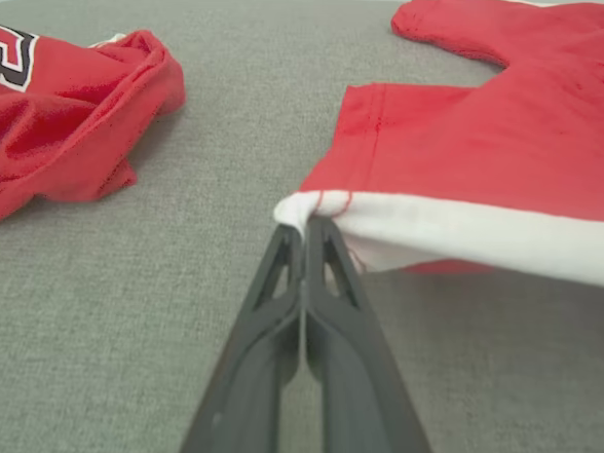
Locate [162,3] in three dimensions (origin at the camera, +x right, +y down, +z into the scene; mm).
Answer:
(-111, -179, 393)

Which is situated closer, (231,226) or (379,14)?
(231,226)

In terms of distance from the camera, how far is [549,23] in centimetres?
30.9

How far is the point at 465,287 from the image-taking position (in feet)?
0.581

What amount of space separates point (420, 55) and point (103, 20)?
9.58 inches

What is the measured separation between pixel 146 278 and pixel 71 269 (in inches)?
1.15

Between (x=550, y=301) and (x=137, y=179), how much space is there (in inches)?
6.70

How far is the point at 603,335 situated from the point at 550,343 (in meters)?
0.020

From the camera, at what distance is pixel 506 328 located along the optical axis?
0.167 meters

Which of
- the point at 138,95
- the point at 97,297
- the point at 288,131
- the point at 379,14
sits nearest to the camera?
the point at 97,297

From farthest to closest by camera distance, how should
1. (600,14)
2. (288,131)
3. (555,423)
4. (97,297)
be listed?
1. (600,14)
2. (288,131)
3. (97,297)
4. (555,423)

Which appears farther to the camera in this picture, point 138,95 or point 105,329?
point 138,95

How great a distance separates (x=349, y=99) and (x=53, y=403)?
7.33 inches

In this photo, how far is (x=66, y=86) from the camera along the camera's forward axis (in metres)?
0.223

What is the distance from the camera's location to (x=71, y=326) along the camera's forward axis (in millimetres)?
167

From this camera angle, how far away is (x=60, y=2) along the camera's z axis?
0.421 m

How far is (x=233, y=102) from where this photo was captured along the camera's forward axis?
0.259 metres

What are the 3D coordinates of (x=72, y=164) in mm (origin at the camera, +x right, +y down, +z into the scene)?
(-86, -23, 185)

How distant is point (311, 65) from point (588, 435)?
0.228 metres

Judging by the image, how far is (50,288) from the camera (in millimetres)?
177

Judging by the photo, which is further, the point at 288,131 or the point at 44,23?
the point at 44,23

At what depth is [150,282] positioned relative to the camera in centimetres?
17.8

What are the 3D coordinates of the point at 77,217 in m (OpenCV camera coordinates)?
(-0.091, -0.004, 0.199)
